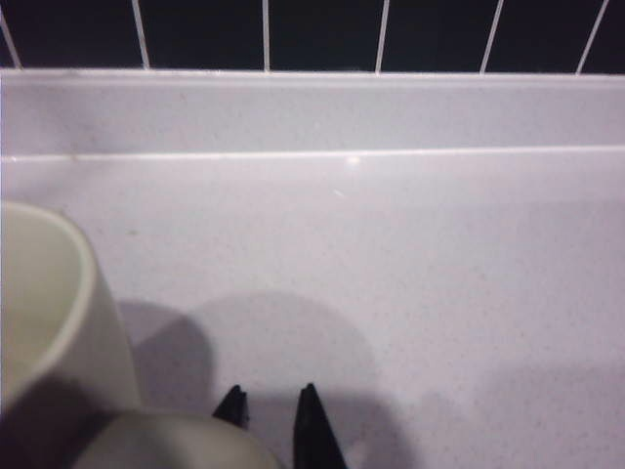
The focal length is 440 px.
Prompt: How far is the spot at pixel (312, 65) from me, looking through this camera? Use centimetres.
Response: 30.5 centimetres.

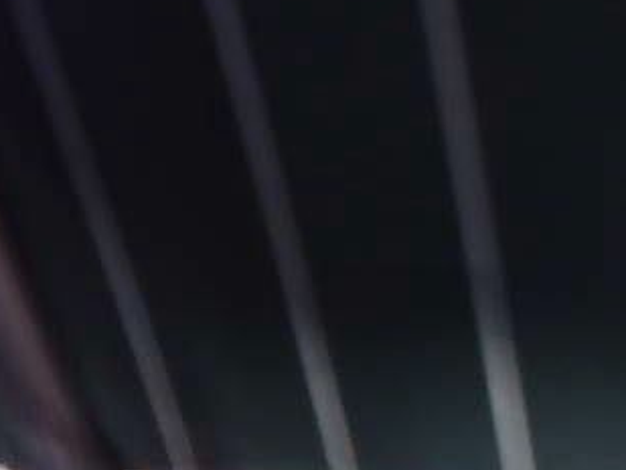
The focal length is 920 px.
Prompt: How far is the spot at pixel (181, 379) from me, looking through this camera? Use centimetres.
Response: 40.7 centimetres.

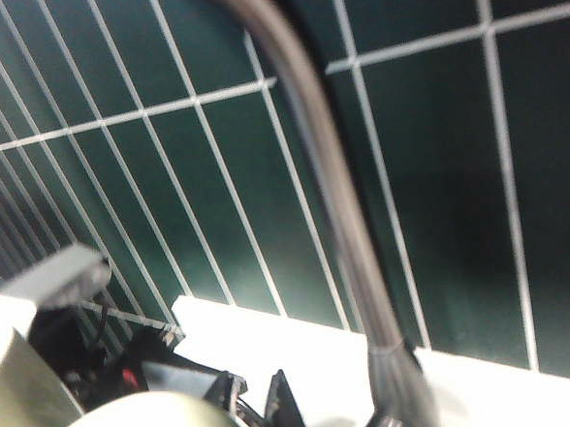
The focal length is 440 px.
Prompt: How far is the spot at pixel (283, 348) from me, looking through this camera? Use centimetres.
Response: 46.0 centimetres.

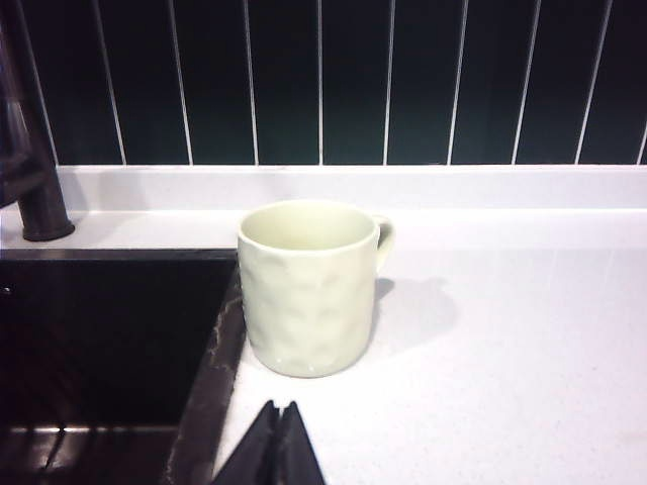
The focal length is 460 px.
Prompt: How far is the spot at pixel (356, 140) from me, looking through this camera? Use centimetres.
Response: 54.4 centimetres.

